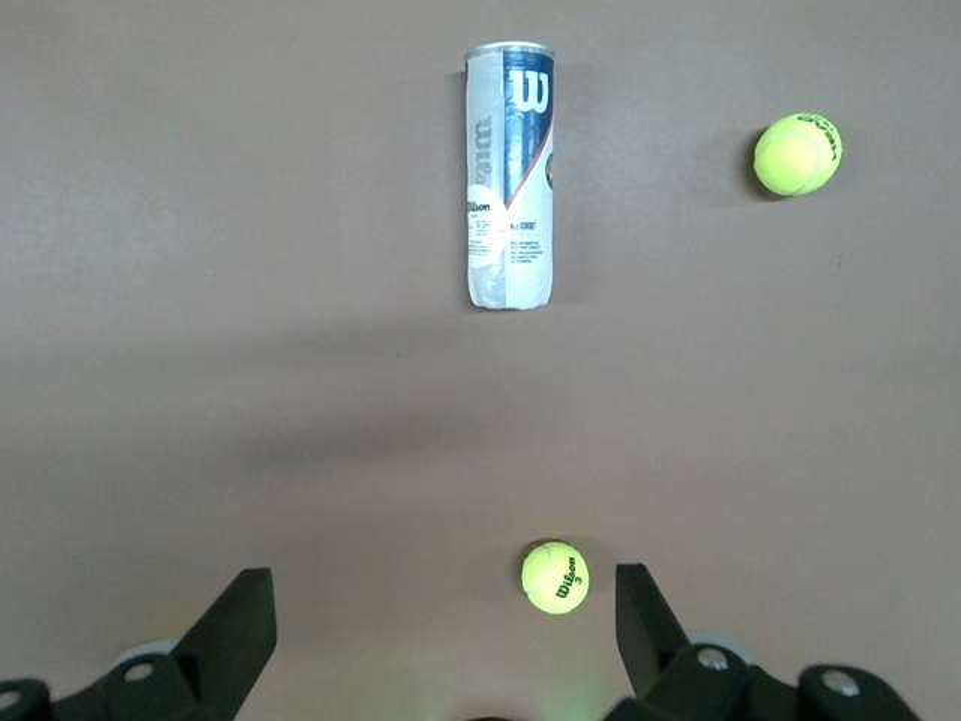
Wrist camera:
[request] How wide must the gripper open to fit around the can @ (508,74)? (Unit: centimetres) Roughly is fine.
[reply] Approximately 7 cm.
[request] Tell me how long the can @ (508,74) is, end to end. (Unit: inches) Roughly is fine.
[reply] Approximately 8 in.
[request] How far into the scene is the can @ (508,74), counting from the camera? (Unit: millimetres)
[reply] Approximately 450 mm.
